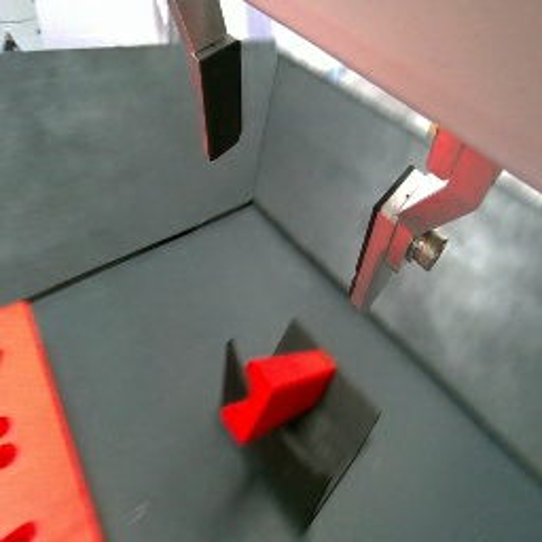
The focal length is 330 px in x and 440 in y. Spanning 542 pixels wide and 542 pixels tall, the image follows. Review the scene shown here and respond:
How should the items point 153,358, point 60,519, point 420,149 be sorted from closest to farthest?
point 60,519 < point 153,358 < point 420,149

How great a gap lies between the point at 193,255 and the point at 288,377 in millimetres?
269

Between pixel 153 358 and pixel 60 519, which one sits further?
pixel 153 358

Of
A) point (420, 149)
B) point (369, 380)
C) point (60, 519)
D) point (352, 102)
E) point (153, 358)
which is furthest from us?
point (352, 102)

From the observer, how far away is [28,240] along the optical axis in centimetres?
37.5

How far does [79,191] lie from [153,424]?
0.240 metres

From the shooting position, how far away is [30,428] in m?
0.247

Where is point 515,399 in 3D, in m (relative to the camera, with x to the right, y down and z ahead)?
(0.284, 0.107, 0.372)

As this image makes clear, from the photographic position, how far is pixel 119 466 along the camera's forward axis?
0.290 metres

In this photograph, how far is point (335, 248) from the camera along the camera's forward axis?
49.3 centimetres

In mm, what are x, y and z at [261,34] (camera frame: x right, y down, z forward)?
(-7, -392, 722)

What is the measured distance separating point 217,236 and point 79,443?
11.10 inches

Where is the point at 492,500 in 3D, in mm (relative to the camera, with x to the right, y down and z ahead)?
(229, 172, 331)

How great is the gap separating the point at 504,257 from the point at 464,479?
0.682 feet

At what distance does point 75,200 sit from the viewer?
405 mm

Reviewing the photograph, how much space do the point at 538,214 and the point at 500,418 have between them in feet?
0.629

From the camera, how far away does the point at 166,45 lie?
48.8 centimetres

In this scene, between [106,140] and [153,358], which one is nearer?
[153,358]

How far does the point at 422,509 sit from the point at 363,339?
0.160 metres

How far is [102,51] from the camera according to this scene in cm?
43.2

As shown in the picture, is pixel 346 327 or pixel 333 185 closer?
pixel 346 327

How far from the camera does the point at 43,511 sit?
218 millimetres

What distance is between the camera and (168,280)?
0.436 m
